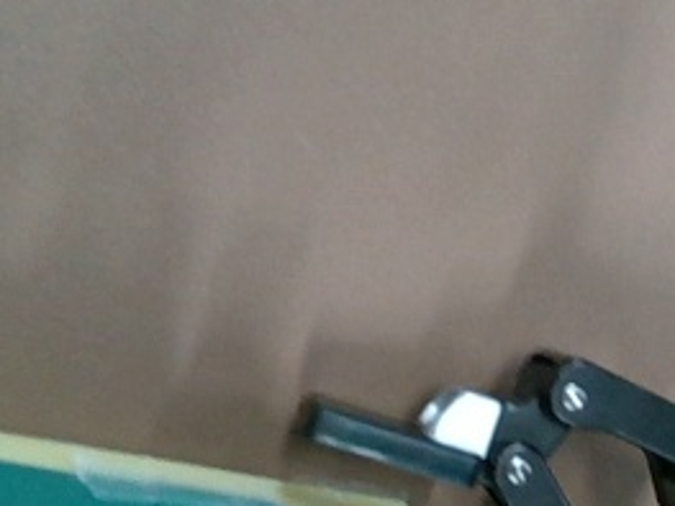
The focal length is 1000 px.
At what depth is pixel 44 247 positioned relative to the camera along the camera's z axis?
7.69 inches

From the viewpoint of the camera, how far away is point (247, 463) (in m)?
0.218

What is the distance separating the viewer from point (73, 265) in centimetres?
19.8

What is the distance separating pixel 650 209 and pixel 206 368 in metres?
0.117

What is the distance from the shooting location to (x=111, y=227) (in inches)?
7.83

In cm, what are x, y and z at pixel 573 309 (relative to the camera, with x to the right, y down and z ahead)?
(5.9, 1.4, 24.2)

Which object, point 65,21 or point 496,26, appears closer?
point 65,21

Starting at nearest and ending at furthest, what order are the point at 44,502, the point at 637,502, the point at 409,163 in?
the point at 44,502 < the point at 409,163 < the point at 637,502

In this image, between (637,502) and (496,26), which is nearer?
(496,26)

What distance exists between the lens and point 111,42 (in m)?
0.193

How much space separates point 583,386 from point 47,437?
105 mm

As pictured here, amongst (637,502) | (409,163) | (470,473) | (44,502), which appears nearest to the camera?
(44,502)

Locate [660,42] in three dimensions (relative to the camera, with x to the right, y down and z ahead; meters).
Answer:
(0.080, -0.052, 0.238)

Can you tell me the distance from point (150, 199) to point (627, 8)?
12.0cm

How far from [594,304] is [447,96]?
0.067 metres

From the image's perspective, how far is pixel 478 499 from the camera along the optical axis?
0.791ft

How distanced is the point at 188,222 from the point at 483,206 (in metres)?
0.067

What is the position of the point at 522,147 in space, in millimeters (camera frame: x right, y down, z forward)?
(43, -25, 229)

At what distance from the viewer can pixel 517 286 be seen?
23.5cm

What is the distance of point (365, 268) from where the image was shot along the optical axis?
0.721 ft

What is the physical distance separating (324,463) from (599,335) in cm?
7.7

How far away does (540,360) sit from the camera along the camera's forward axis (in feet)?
0.689

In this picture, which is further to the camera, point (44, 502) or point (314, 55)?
point (314, 55)
